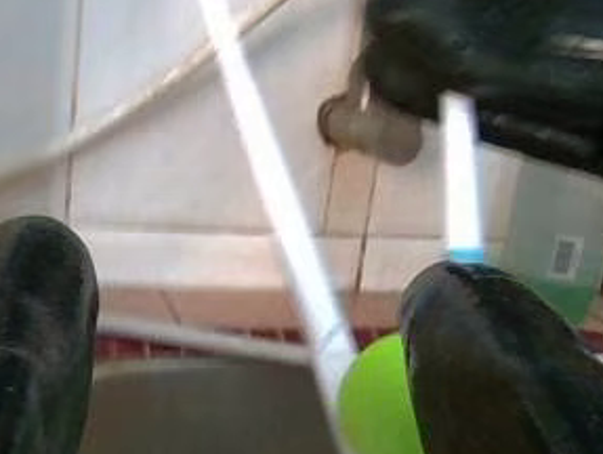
camera to pixel x=1, y=423 longer than camera to pixel x=120, y=87?
a) No
b) Yes

a

camera to pixel x=486, y=274 longer than camera to pixel x=202, y=362?
a) Yes
b) No

b

Depth estimate for pixel x=221, y=183, please.
a) 29.4 cm
b) 50.9 cm

b

For this image, determine the depth of pixel x=95, y=108.
a) 25.8 cm
b) 7.8 cm
c) 46.8 cm
d) 14.2 cm

c

